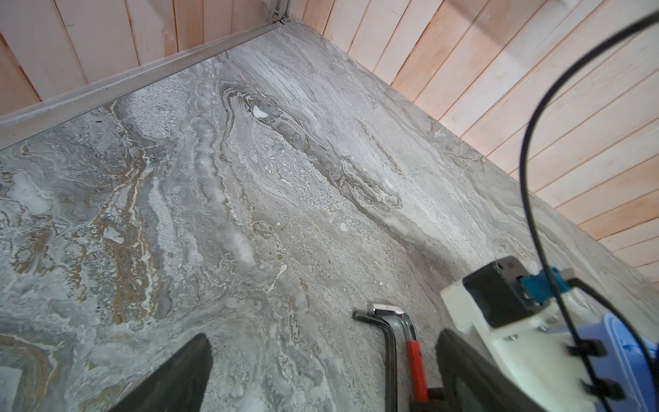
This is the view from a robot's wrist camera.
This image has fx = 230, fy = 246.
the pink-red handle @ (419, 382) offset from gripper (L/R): 8.8 cm to the right
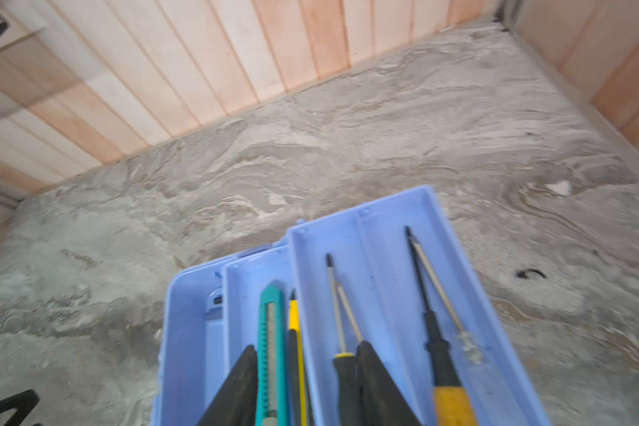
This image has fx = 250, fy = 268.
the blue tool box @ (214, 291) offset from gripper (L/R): 12.3 cm to the left
